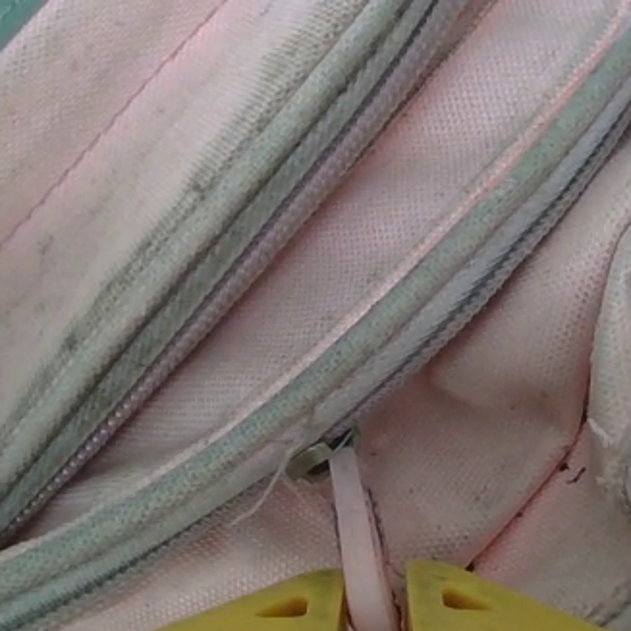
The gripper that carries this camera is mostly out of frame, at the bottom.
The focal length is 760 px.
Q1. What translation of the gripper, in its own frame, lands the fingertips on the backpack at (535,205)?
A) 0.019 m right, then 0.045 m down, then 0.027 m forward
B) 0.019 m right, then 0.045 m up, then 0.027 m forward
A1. B

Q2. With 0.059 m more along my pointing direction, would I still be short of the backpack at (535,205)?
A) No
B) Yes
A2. A

